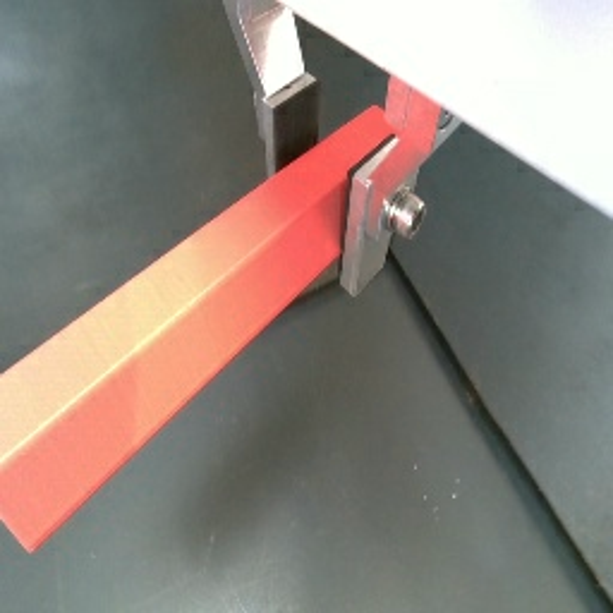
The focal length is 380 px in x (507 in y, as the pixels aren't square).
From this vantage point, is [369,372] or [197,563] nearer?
[197,563]

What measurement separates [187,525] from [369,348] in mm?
141

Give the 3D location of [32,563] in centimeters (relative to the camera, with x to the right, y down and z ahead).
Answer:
(-14.1, 10.1, 19.7)

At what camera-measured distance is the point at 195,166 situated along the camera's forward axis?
23.3 cm

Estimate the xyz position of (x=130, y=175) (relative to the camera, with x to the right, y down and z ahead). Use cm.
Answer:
(-10.0, -5.9, 22.2)

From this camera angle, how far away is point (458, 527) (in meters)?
0.209

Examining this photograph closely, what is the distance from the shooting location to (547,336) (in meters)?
0.216

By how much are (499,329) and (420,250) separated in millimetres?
69

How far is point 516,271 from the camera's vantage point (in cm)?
23.1

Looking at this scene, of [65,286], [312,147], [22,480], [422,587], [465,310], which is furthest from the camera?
[465,310]

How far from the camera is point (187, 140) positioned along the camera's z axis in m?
0.229

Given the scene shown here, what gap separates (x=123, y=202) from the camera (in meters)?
0.222

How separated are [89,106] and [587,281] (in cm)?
29.0

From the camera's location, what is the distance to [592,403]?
7.86 inches

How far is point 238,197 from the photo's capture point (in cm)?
24.4

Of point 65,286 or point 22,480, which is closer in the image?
point 22,480

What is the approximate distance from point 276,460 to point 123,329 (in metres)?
0.144

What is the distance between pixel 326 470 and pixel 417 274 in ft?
0.409

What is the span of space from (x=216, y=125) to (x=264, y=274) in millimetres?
143

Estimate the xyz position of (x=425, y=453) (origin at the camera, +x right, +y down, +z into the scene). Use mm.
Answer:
(77, 66, 228)

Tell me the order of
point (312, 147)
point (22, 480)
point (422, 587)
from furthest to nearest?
point (422, 587), point (312, 147), point (22, 480)

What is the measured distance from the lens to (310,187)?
131 millimetres

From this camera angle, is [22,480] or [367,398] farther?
[367,398]
